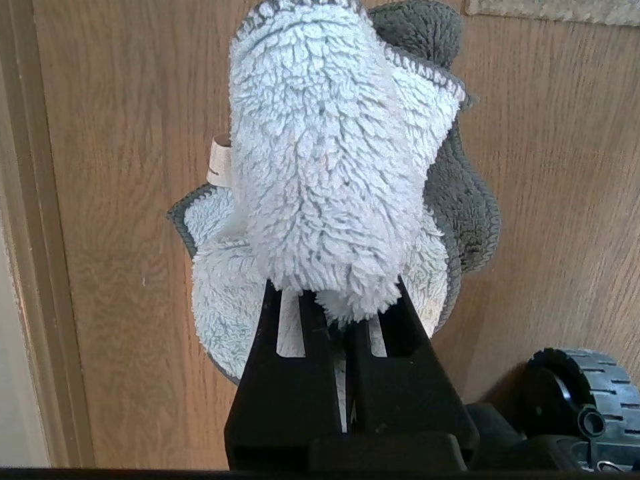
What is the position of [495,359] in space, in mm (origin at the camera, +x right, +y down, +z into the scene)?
(218, 150, 561)

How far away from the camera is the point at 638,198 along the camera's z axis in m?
0.490

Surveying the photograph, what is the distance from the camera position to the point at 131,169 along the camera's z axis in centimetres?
44.0

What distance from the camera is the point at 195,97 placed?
0.420 metres

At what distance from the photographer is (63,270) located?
1.527 ft

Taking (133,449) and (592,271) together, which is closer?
(592,271)

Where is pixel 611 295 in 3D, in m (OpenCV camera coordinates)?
(0.341, 0.066, 0.534)

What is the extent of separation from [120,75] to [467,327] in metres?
0.473

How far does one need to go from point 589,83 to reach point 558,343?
1.002 ft

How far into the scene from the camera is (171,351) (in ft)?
1.737

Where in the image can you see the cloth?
(323, 166)

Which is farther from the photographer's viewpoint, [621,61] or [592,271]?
[592,271]

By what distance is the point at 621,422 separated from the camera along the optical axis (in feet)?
1.448

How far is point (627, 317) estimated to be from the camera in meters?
0.546

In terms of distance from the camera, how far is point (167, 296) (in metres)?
0.500

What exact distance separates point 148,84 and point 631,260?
0.558 metres

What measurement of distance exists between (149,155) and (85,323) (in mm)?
227

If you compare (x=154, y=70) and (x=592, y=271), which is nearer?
(x=154, y=70)
